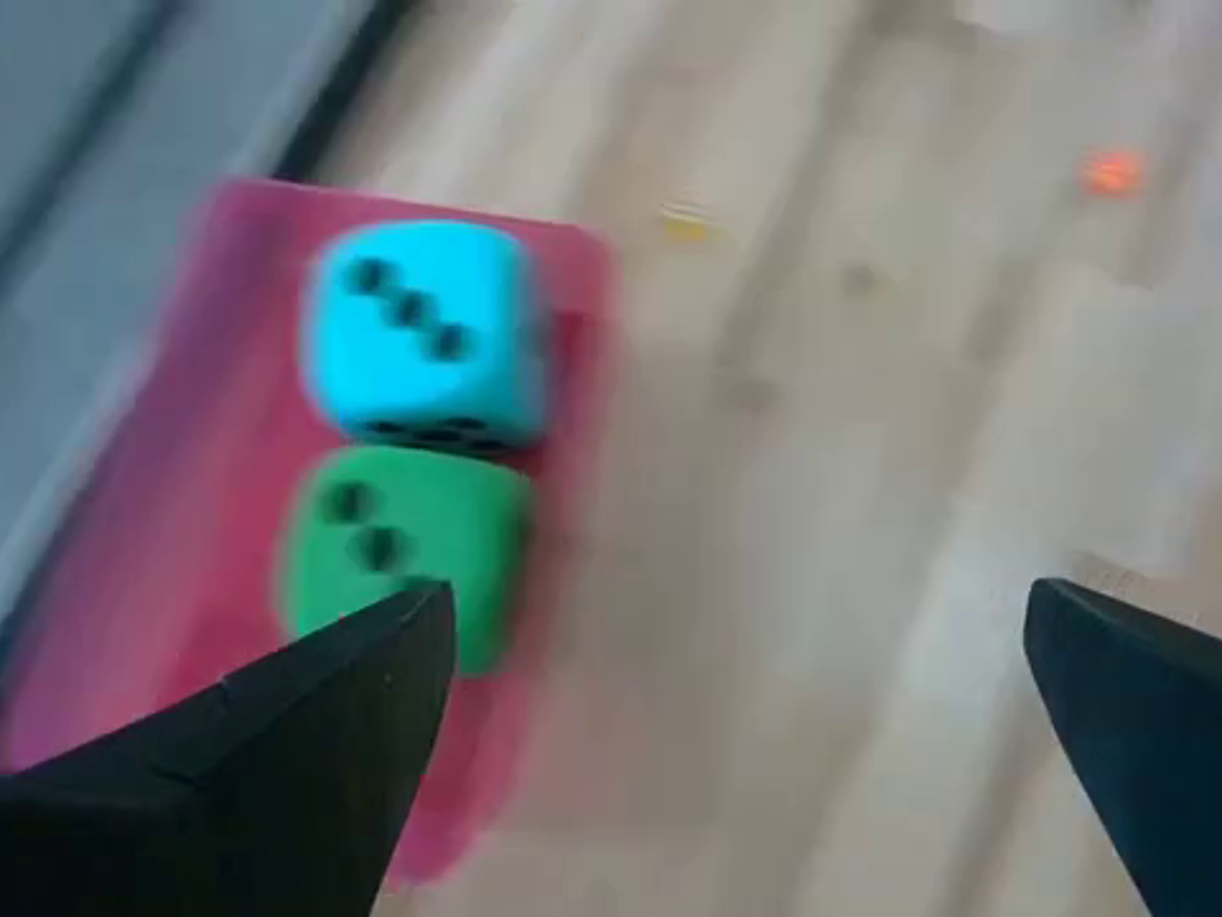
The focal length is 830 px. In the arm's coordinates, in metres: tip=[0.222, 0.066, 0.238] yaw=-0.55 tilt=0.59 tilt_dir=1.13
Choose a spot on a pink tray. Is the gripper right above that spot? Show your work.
Pink tray: pixel (151, 602)
Spot straight below the gripper: (741, 650)
Offset right in the image ~ -0.267 m
Offset up in the image ~ 0.023 m
Image right, in the arm's axes = (cos(yaw), sin(yaw)) = (cos(-0.55), sin(-0.55)) = (0.853, -0.523)
Image up, in the arm's axes = (-sin(yaw), cos(yaw)) = (0.523, 0.853)
Move = offset right * image right + offset up * image up = -0.267 * (0.853, -0.523) + 0.023 * (0.523, 0.853) = (-0.216, 0.159) m
Target = tip + move = (0.222, 0.066) + (-0.216, 0.159) = (0.006, 0.225) m
Length of the move = sqrt((-0.216)**2 + 0.159**2) = 0.268 m
Lined up (within 0.02 m)? 0.268 >= 0.02, so no
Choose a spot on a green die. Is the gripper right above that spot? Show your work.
Green die: pixel (406, 513)
Spot straight below the gripper: (741, 650)
Offset right in the image ~ -0.119 m
Offset up in the image ~ 0.048 m
Image right, in the arm's axes = (cos(yaw), sin(yaw)) = (cos(-0.55), sin(-0.55)) = (0.853, -0.523)
Image up, in the arm's axes = (-sin(yaw), cos(yaw)) = (0.523, 0.853)
Move = offset right * image right + offset up * image up = -0.119 * (0.853, -0.523) + 0.048 * (0.523, 0.853) = (-0.076, 0.103) m
Target = tip + move = (0.222, 0.066) + (-0.076, 0.103) = (0.146, 0.169) m
Length of the move = sqrt((-0.076)**2 + 0.103**2) = 0.128 m
Lined up (within 0.02 m)? 0.128 >= 0.02, so no
